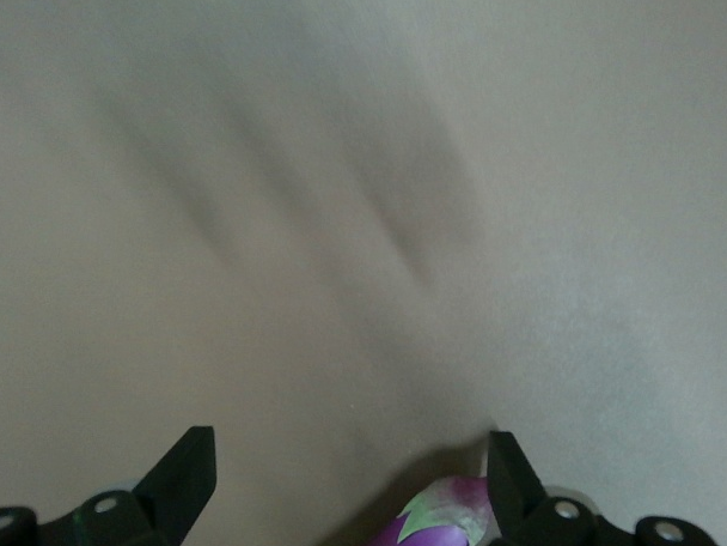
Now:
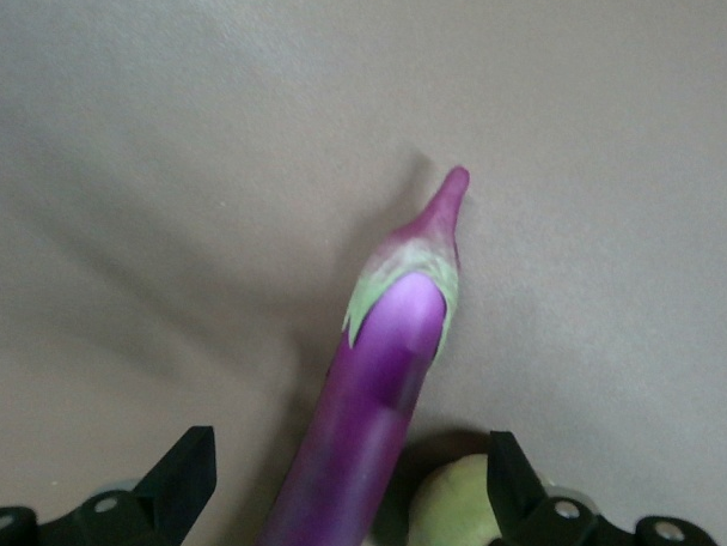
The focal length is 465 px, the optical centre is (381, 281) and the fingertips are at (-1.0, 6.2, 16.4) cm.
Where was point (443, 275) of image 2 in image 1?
[473, 534]
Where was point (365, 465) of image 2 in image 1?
out of view
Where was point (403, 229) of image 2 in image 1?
[460, 489]
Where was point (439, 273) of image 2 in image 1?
[471, 533]
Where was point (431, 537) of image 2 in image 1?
out of view
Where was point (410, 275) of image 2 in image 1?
[452, 527]
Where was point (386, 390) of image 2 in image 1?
out of view
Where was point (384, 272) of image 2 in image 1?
[437, 515]
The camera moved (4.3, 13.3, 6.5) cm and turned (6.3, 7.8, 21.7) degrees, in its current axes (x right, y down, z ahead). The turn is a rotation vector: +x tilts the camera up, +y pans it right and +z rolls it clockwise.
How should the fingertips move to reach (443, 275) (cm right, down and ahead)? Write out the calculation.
In image 1: (473, 534)
Lens distortion: small
Without the rotation = (473, 534) rotated by (-6.3, -7.8, -21.7) degrees = (512, 551)
Parallax in y = 551 - 275 = 276 px
Pixels from centre = 551 - 281 = 270 px
Depth = (focal length × move down - pixels from centre × move ahead) / parallax = (465 × 13.3 - 270 × 6.5) / 276 = (6184.5 - 1755) / 276 = 4429.5 / 276 = 16.0 cm
Right of the camera = (x - centre x) × depth / focal length = (443 - 381) × 16.0 / 465 = 2.1 cm
Down from the camera = (y - centre y) × depth / focal length = (275 - 281) × 16.0 / 465 = -0.2 cm
Offset = (right, down, depth) - fingertips = (2.1, -0.2, 16.0) - (-1.0, 6.2, 16.4) = (3.1, -6.4, -0.4) cm
If I closed now, would that point be between the fingertips? no
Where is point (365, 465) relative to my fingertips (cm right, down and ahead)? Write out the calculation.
In image 1: out of view, so can't triangulate
Depth by eye ≈ 16.9 cm
Right of the camera = (x - centre x) × depth / focal length = (365 - 381) × 16.9 / 465 = -0.6 cm
Down from the camera = (y - centre y) × depth / focal length = (465 - 281) × 16.9 / 465 = 6.7 cm
Offset = (right, down, depth) - fingertips = (-0.6, 6.7, 16.9) - (-1.0, 6.2, 16.4) = (0.4, 0.5, 0.5) cm
If I closed now, would that point be between the fingertips? yes
